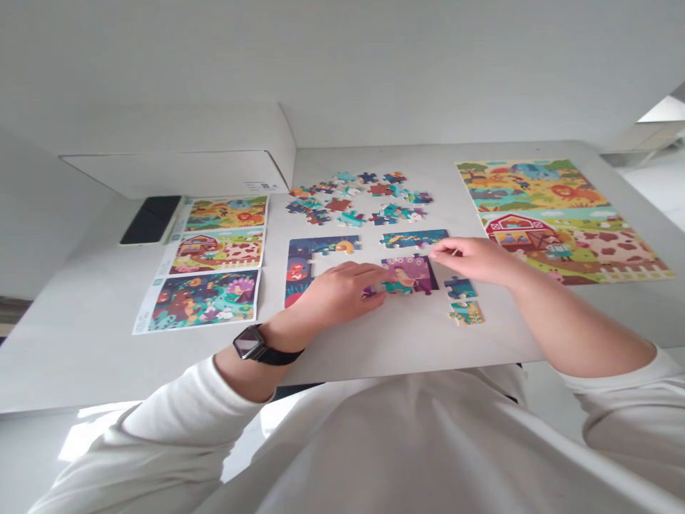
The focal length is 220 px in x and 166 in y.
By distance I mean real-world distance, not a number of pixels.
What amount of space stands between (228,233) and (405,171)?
0.445 metres

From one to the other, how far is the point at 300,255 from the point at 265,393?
10.79 inches

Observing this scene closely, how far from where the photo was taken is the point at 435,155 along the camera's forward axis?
588 millimetres

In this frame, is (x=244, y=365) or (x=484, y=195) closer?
(x=244, y=365)

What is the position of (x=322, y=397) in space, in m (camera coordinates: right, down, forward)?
(-0.034, 0.317, 0.382)

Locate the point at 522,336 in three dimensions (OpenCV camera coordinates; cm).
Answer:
(26.5, 15.6, 28.7)

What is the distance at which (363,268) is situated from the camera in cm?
32.2

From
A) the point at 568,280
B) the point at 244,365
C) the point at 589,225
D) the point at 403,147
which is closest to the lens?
the point at 244,365

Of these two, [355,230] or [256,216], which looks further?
[256,216]

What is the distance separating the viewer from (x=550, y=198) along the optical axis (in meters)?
0.455

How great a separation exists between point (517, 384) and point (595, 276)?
328mm

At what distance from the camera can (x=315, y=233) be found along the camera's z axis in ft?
1.550

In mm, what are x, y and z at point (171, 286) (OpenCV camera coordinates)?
(-292, 70, 447)

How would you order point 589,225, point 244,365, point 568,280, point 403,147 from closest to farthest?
point 244,365 → point 568,280 → point 589,225 → point 403,147

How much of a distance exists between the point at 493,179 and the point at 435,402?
2.031 ft

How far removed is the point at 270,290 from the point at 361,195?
0.330 m

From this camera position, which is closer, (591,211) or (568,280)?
(568,280)

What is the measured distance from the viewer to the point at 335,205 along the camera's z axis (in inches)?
20.16

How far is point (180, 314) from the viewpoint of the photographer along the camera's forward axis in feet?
1.354

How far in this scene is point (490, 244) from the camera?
0.919 ft

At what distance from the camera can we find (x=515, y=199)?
46.5 cm

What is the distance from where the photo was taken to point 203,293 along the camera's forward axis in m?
0.423

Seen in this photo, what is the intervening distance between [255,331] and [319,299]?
0.087 meters
